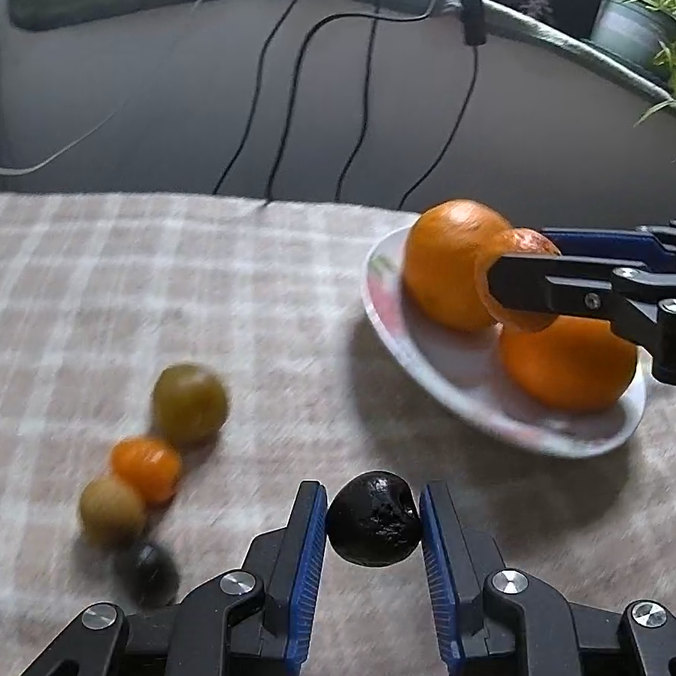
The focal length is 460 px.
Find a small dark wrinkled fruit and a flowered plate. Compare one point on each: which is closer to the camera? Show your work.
Small dark wrinkled fruit: pixel (372, 522), depth ≈ 10.6 cm
Flowered plate: pixel (456, 367), depth ≈ 24.5 cm
Depths: 10.6 < 24.5
Closer: small dark wrinkled fruit
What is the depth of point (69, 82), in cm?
30.2
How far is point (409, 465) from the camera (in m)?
0.204
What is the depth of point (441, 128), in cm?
43.8
